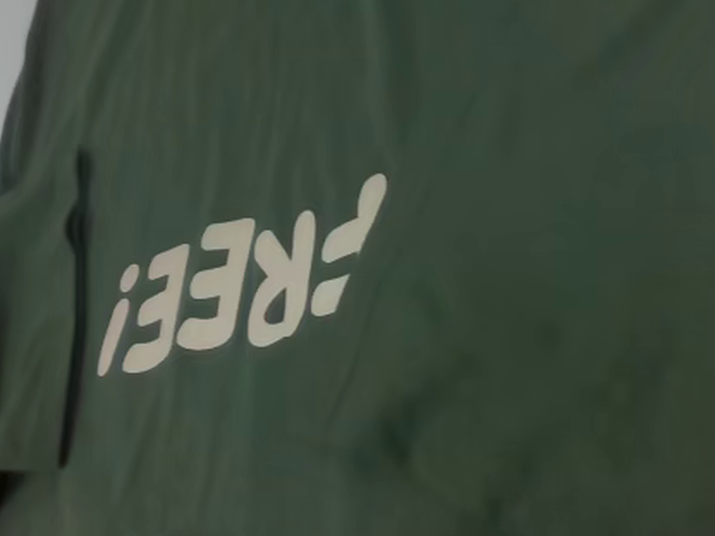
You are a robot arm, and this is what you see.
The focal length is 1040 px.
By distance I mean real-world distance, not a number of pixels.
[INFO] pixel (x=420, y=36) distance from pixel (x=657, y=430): 17.7 centimetres
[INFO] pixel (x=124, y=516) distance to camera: 40.2 centimetres
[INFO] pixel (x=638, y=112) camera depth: 27.6 centimetres
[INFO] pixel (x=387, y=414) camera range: 31.0 centimetres
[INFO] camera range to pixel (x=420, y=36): 36.4 centimetres
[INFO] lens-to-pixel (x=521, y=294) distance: 28.6 centimetres
